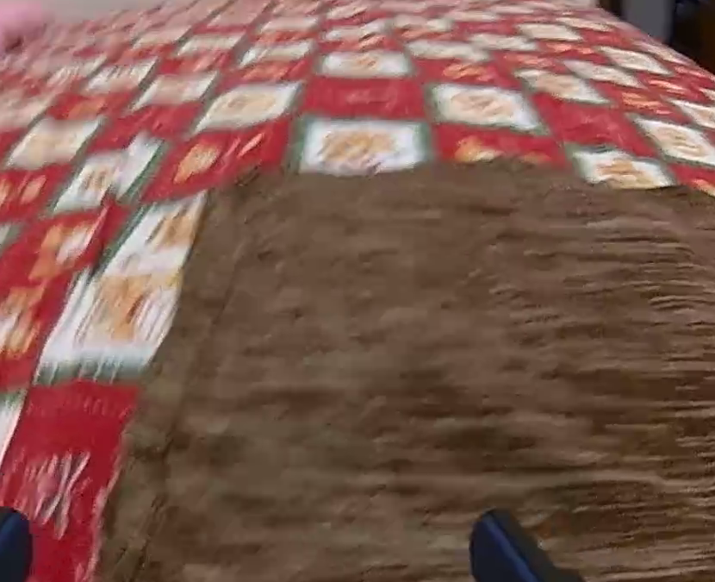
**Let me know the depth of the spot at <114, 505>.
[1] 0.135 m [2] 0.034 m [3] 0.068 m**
1

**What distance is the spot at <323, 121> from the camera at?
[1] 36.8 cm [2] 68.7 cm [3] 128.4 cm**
1

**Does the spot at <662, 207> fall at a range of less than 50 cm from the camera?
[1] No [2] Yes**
2

